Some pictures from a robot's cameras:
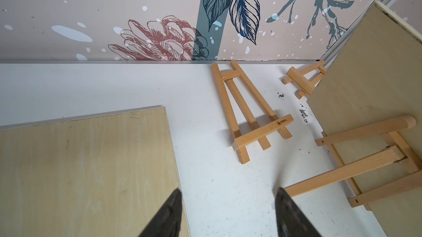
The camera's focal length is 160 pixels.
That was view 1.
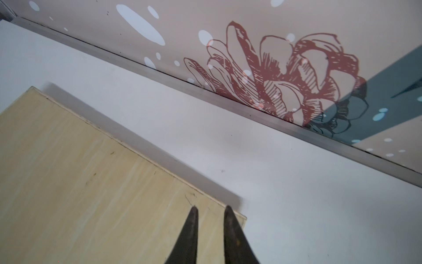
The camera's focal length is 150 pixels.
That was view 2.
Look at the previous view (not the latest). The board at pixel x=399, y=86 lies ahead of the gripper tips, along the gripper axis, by 171 mm.
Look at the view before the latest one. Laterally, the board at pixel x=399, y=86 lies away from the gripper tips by 263 mm right.
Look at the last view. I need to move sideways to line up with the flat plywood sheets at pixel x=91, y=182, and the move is 135 mm left.
